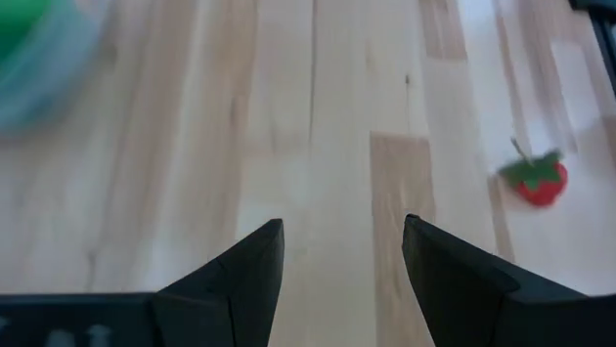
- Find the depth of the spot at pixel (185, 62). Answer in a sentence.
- The distance between the lens and the spot at pixel (185, 62) is 0.227 m.
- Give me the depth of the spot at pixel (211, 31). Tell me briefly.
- The depth of the spot at pixel (211, 31) is 0.238 m.
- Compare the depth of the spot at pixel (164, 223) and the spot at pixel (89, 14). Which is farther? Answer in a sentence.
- Of the spot at pixel (164, 223) and the spot at pixel (89, 14), the one sitting further away is the spot at pixel (89, 14).
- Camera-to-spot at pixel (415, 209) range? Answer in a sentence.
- Along the camera's viewing axis, the spot at pixel (415, 209) is 0.216 m out.
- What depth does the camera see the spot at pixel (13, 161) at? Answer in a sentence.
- The camera sees the spot at pixel (13, 161) at a depth of 0.189 m.
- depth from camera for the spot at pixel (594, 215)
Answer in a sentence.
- The image puts the spot at pixel (594, 215) at a depth of 0.236 m.
